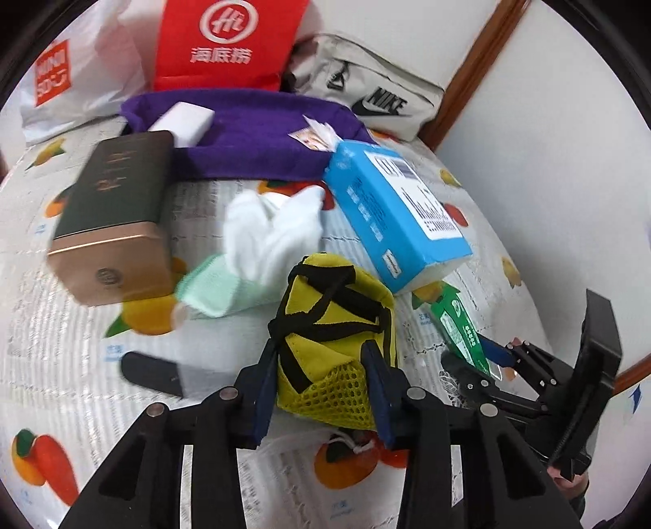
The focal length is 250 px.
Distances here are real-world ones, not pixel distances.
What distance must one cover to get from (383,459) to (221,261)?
16.9 cm

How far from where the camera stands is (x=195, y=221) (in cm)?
18.5

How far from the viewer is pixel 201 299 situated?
5.19 inches

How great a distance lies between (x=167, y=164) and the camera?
0.134 metres

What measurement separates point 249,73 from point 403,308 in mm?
418

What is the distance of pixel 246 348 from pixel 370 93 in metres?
0.466

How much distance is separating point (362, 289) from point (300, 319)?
5.3 cm

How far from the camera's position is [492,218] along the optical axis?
0.526 meters

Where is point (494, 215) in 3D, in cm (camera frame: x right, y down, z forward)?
(44.9, -17.6, 51.9)

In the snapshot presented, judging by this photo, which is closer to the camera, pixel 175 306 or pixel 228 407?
pixel 228 407

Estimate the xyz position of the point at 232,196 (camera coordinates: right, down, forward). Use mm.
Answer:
(-82, -80, 212)

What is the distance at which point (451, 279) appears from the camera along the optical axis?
0.263 m

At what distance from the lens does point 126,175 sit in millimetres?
109

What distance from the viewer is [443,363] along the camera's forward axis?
193 millimetres

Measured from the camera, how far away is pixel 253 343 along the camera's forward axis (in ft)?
0.502

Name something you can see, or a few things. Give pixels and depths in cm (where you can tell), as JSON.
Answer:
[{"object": "purple towel", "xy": [261, 138], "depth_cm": 27.5}, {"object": "yellow mesh pouch", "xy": [338, 326]}, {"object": "mint cloth", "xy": [212, 289], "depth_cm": 13.3}]

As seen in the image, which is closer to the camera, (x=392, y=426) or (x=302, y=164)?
(x=392, y=426)
